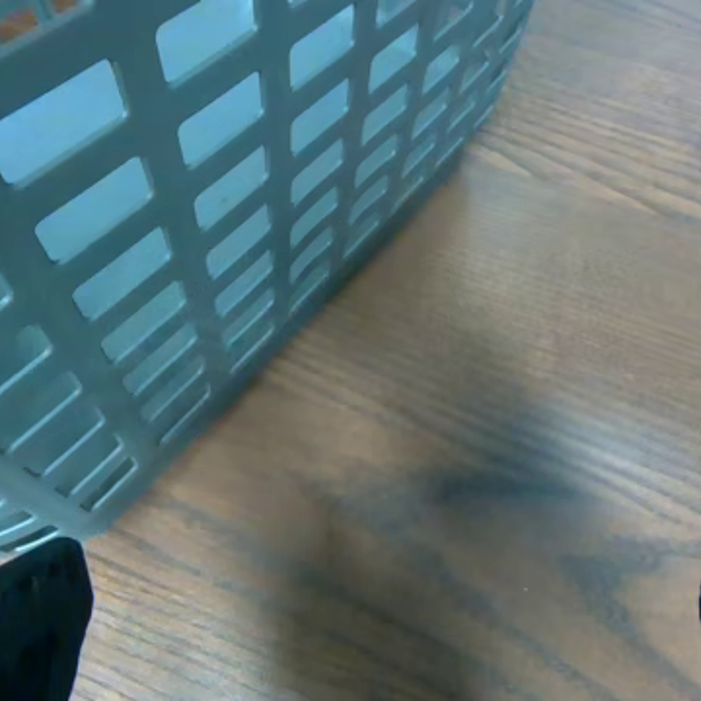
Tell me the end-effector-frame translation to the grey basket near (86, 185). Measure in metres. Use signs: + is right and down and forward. (-0.058, -0.048, 0.052)
